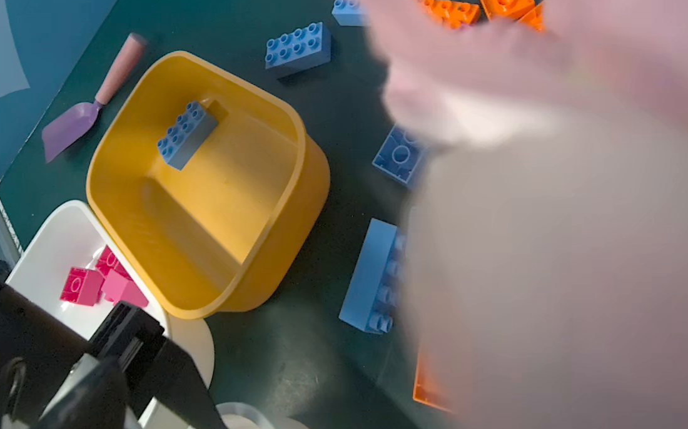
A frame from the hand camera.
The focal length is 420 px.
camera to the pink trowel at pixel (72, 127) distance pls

21.5 inches.

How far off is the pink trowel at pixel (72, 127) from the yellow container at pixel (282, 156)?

14.5 inches.

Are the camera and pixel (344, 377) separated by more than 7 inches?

Yes.

